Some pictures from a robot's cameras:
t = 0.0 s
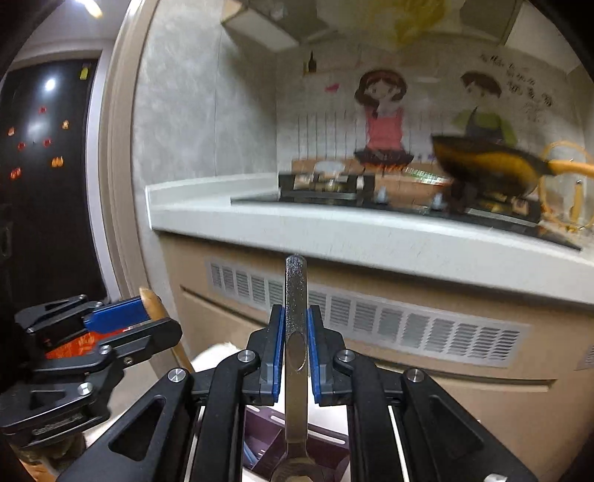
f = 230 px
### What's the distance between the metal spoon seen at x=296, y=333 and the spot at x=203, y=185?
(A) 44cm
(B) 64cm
B

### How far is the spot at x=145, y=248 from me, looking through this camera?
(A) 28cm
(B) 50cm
B

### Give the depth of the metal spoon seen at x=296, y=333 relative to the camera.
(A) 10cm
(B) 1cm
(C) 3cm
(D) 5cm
A

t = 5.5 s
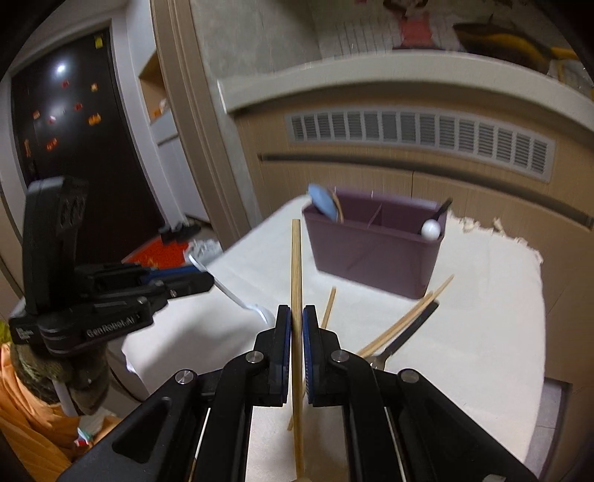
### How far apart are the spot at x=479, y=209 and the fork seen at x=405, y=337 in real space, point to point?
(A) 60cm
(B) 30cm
B

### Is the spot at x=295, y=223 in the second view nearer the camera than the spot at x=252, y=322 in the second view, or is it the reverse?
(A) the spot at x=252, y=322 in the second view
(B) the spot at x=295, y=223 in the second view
B

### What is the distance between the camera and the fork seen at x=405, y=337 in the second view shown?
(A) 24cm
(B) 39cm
A

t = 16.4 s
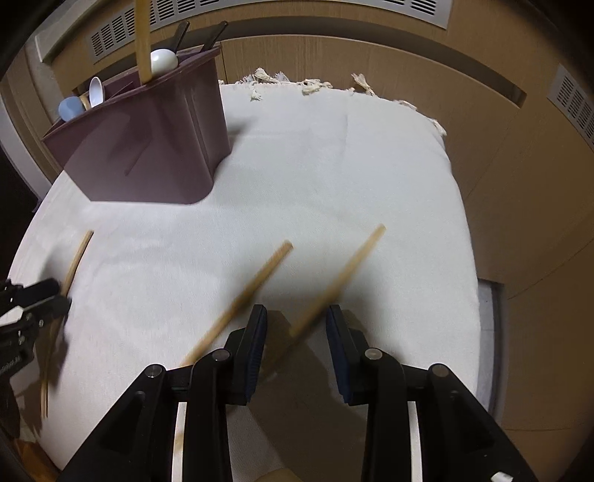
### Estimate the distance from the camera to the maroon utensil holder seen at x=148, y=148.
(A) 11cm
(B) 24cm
A

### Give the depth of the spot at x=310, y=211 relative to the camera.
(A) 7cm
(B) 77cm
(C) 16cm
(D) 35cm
C

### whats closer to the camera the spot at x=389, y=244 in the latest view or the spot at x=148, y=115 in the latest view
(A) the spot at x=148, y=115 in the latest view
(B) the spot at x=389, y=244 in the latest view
A

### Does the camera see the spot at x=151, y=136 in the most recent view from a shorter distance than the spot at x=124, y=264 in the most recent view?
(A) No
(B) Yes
B

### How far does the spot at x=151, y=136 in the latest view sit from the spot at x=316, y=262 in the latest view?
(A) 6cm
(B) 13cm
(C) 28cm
B

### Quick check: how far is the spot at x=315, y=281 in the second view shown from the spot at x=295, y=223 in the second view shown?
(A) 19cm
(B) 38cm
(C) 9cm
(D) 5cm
A

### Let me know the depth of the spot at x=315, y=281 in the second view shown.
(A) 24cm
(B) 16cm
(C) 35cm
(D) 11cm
C

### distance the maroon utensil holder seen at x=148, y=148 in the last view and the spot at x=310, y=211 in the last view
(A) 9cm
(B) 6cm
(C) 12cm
C

